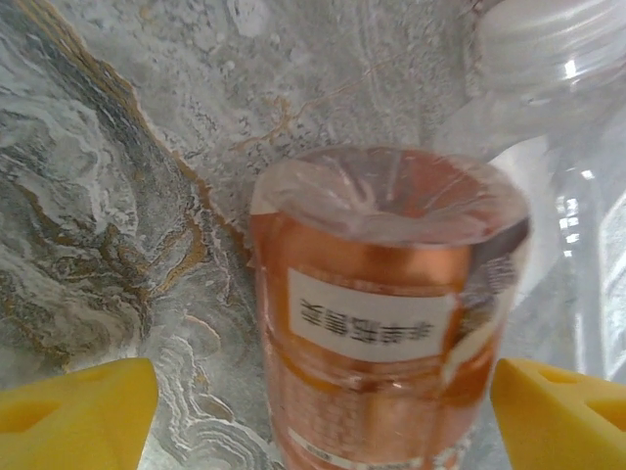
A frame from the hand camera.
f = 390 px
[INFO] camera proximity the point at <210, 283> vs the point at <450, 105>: The point at <210, 283>.
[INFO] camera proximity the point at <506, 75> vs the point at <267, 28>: The point at <267, 28>.
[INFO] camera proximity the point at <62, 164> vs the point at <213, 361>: The point at <62, 164>.
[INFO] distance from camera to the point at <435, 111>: 13.5 cm.
